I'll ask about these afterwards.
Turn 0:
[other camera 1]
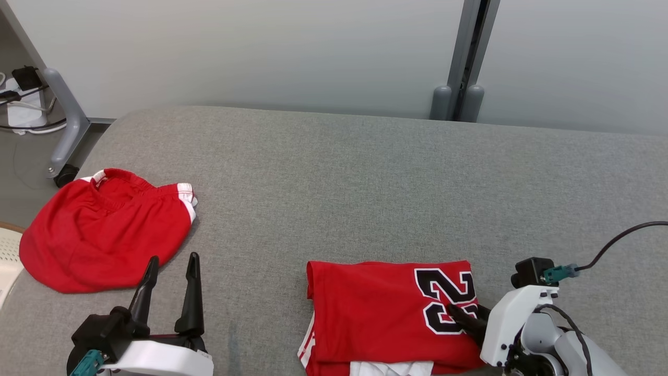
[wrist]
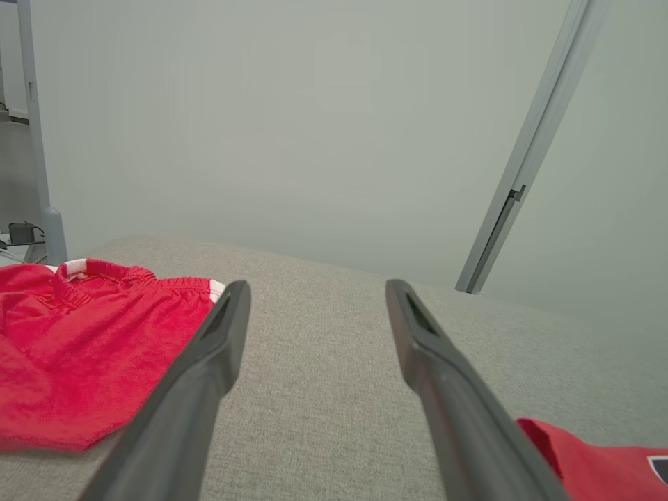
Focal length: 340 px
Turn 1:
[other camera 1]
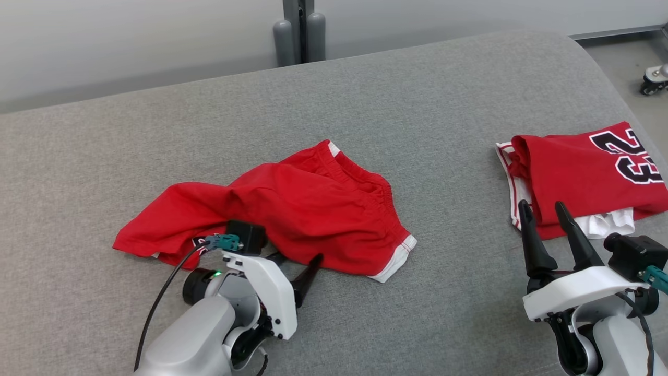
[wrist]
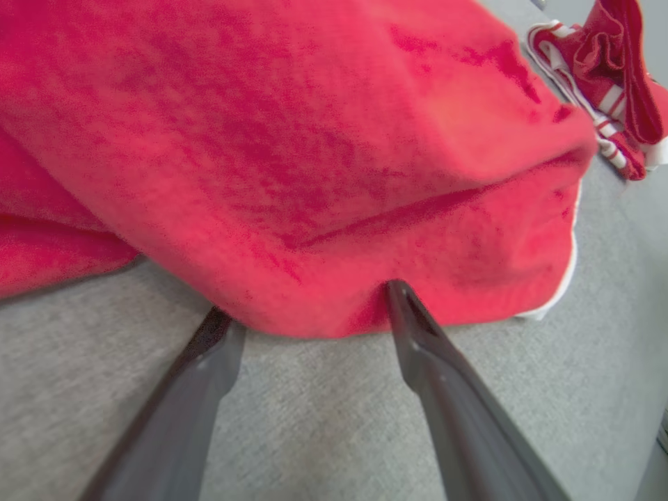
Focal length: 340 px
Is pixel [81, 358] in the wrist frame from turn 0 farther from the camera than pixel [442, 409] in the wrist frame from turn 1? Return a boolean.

True

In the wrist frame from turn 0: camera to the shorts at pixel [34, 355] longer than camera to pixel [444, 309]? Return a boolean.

False

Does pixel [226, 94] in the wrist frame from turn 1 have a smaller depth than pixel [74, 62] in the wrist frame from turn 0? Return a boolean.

True

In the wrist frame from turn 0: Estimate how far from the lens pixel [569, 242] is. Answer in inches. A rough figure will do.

30 in

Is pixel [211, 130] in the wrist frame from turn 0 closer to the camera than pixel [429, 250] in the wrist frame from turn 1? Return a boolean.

False

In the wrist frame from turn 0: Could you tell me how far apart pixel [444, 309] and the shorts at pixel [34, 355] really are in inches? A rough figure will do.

16 in

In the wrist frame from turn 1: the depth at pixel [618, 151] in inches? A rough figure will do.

10 in

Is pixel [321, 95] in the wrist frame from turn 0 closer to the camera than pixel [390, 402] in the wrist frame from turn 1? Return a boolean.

False

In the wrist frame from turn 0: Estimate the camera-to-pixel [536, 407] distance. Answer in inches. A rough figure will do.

11 in

